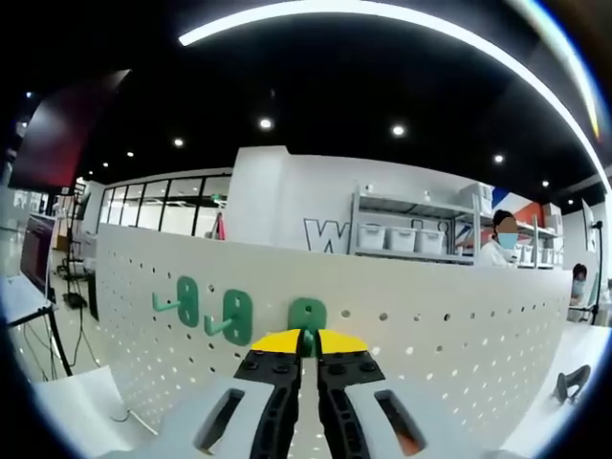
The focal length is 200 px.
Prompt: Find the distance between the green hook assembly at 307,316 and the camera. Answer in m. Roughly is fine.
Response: I'd estimate 0.13 meters.

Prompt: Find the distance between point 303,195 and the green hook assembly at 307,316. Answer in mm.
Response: Just about 2611 millimeters.

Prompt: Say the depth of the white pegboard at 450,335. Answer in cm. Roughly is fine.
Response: I'd estimate 11 centimeters.

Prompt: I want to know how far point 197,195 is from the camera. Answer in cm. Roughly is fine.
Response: Depth: 341 centimeters.

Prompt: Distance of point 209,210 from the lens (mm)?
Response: About 3327 millimeters.

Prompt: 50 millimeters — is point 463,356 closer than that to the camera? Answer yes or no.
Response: No.

